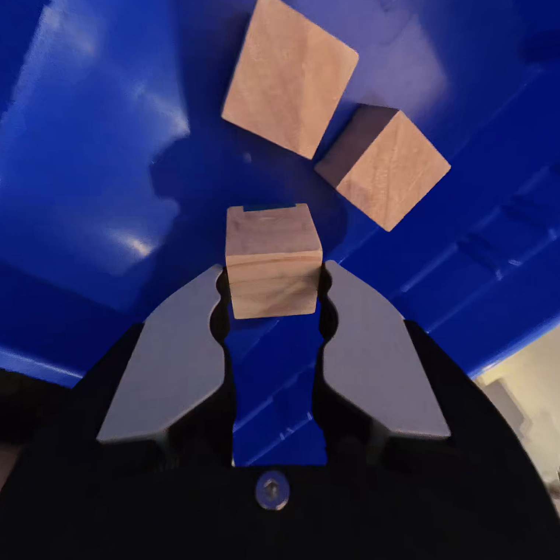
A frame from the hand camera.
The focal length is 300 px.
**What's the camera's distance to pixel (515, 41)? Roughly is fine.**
6in

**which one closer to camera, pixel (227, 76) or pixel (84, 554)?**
pixel (84, 554)

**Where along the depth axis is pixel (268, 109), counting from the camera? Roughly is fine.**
4in

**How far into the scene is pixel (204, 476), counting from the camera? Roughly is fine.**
2in

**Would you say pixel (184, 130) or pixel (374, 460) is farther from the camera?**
pixel (184, 130)

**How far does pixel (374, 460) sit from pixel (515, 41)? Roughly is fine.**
8in

